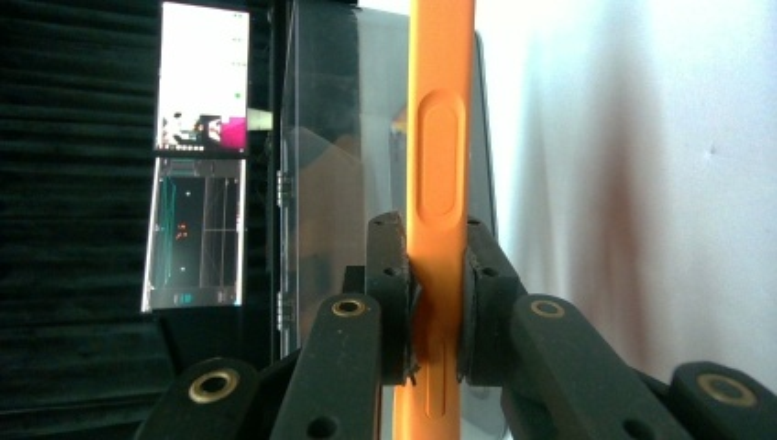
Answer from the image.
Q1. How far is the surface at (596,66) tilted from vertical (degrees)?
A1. ~90°

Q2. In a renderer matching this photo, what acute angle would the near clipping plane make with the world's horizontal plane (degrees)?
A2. ~72°

